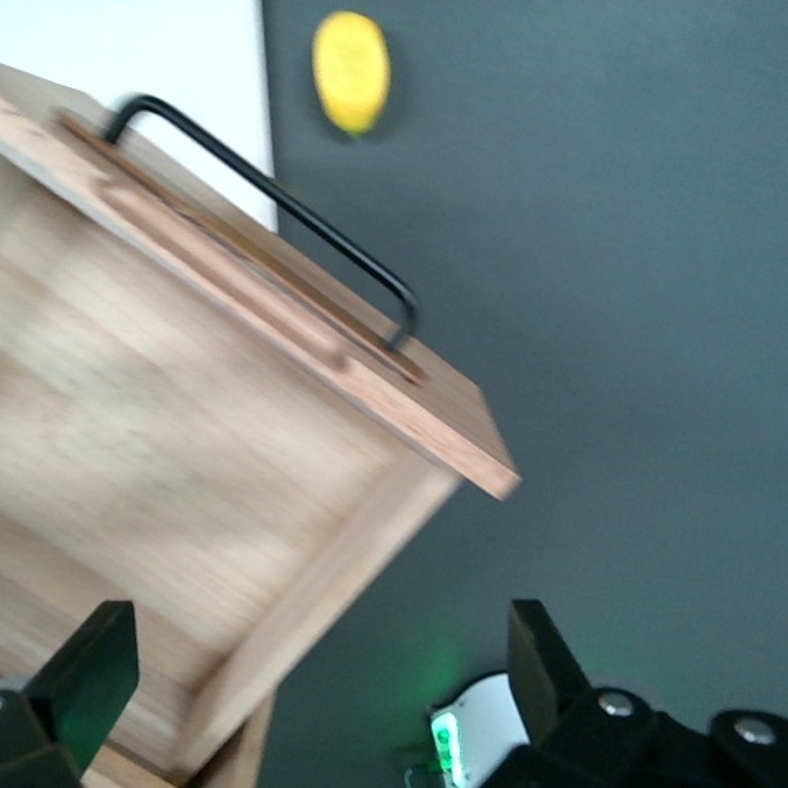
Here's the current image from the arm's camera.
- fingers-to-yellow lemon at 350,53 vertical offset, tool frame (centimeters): 26.3 up
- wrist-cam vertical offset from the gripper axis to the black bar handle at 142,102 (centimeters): 16.7 up
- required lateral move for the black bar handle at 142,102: left
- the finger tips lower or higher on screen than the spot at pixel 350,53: lower
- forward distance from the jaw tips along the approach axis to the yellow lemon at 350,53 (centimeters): 34.4
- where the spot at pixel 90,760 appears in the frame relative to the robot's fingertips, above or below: below
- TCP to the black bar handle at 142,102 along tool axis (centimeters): 14.9
